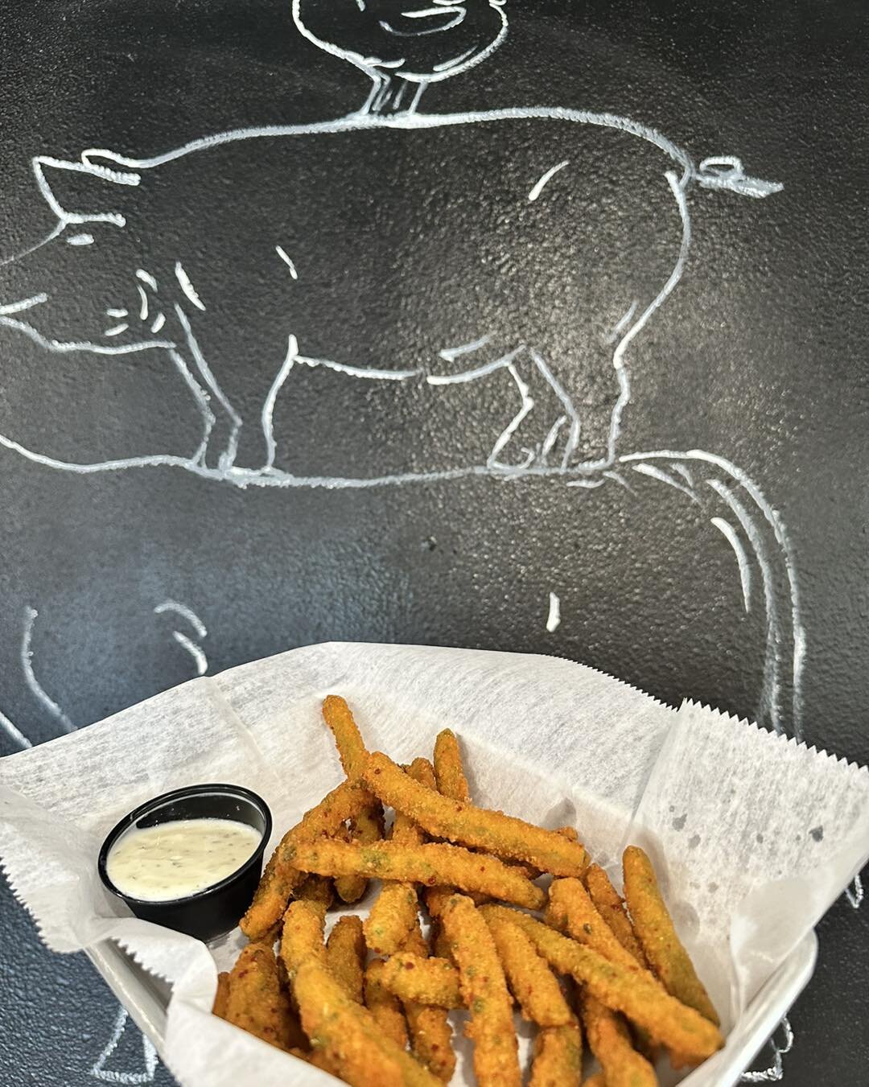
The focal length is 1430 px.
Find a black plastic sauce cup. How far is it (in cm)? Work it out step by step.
Pixel: (221, 894)
Opposite edges: (179, 931), (219, 785)
Apparent size = sqrt((219 - 179)**2 + (931 - 785)**2) = 151 px
True size ~ 5.4 cm
Distance = focal length * true size / apparent size = 1430 * 5.4 / 151 = 51.1 cm
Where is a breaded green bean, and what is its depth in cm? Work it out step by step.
Pixel: (418, 866)
Opposite edges: (287, 849), (541, 891)
Apparent size = sqrt((541 - 287)**2 + (891 - 849)**2) = 257 px
True size ~ 8.8 cm
Distance = focal length * true size / apparent size = 1430 * 8.8 / 257 = 49.0 cm
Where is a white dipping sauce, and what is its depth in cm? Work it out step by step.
Pixel: (179, 857)
Opposite edges: (108, 873), (261, 837)
Apparent size = sqrt((261 - 108)**2 + (873 - 837)**2) = 157 px
True size ~ 5.7 cm
Distance = focal length * true size / apparent size = 1430 * 5.7 / 157 = 51.9 cm
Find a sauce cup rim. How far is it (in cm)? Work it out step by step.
Pixel: (170, 796)
Opposite edges: (99, 875), (269, 810)
Apparent size = sqrt((269 - 99)**2 + (875 - 810)**2) = 182 px
True size ~ 6.7 cm
Distance = focal length * true size / apparent size = 1430 * 6.7 / 182 = 52.6 cm
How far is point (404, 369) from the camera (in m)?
0.667
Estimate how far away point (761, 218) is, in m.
0.628
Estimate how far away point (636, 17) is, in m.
0.642
